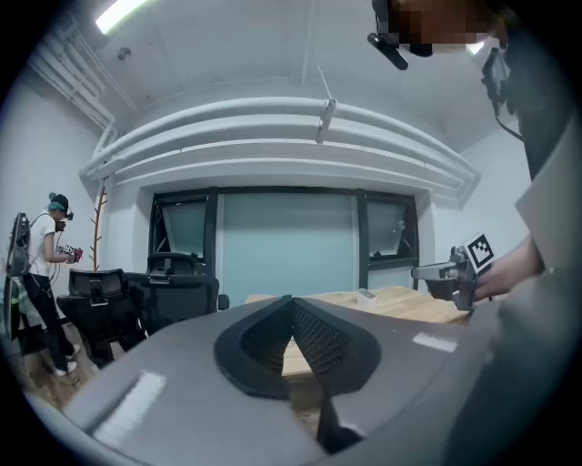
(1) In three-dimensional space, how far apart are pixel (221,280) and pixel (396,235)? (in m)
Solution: 2.496 metres
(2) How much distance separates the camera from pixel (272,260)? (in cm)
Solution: 149.4 centimetres
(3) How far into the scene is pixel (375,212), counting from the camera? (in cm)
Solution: 172.1 centimetres
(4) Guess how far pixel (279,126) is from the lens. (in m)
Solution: 0.891 metres
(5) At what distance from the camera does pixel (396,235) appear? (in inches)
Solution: 70.9 inches
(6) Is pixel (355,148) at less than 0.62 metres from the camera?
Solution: No
